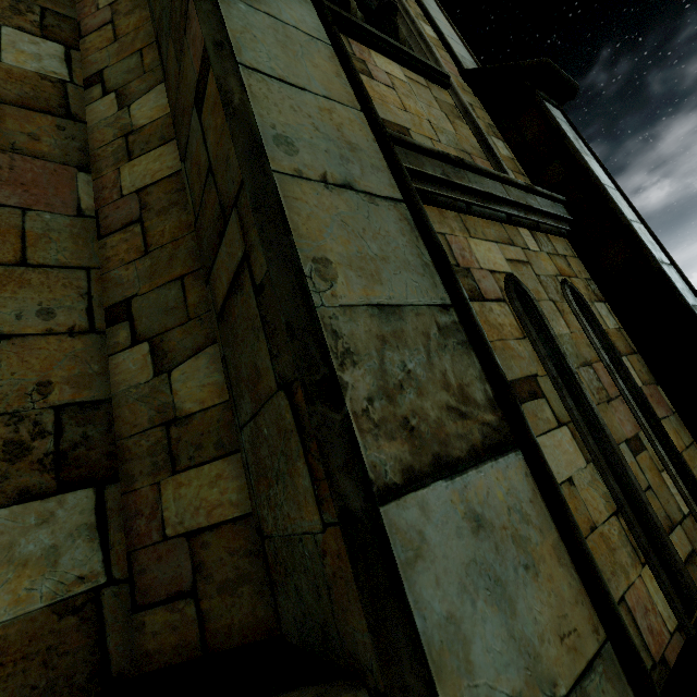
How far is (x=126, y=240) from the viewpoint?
2.11 m

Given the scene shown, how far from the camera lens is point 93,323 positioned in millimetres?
1947

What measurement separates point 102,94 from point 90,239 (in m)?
1.27

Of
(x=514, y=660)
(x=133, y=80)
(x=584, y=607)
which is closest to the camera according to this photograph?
(x=514, y=660)

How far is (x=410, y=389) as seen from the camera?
105 cm

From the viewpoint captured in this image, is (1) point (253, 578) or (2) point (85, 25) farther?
(2) point (85, 25)

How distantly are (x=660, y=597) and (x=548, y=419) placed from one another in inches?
45.6

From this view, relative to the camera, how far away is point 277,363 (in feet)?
3.87

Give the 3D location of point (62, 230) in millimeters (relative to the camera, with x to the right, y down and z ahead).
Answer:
(-1714, -709, 2090)

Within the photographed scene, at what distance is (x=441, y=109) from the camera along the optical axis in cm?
398

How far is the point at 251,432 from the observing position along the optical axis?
1450 mm

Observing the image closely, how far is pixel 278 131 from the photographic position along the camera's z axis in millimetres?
1299

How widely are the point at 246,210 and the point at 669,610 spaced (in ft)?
10.3

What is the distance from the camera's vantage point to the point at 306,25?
1.84 m

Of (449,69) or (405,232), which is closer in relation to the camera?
(405,232)

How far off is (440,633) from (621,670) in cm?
66

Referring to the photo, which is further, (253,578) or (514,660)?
(253,578)

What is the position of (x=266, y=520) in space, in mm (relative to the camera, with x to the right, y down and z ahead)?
(-325, 677, 1376)

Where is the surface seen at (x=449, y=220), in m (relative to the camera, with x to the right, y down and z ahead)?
(0.82, -1.05, 2.85)

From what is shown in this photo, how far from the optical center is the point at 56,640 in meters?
1.38

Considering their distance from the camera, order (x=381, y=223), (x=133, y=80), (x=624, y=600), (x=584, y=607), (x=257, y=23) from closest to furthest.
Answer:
(x=584, y=607) → (x=381, y=223) → (x=257, y=23) → (x=624, y=600) → (x=133, y=80)

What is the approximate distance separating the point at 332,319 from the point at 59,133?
2.71m

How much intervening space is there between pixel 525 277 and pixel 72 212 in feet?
11.3
